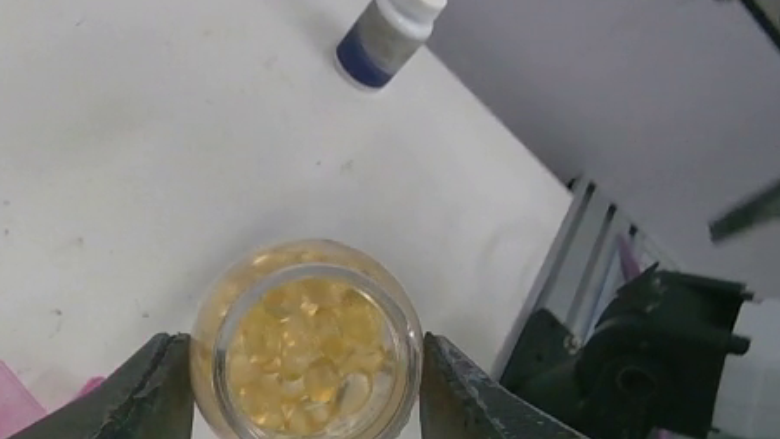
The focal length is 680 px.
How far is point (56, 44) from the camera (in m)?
0.399
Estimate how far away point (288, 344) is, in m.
0.121
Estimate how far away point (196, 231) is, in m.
0.387
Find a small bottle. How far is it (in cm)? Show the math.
Position in the image: (396, 23)
Opposite edges: (367, 6), (417, 49)
Apparent span = sqrt((417 - 367)^2 + (49 - 6)^2) = 66 px
True span ≈ 4.8 cm
Distance from the camera = focal length * true span / apparent span = 680 * 4.8 / 66 = 49.5 cm
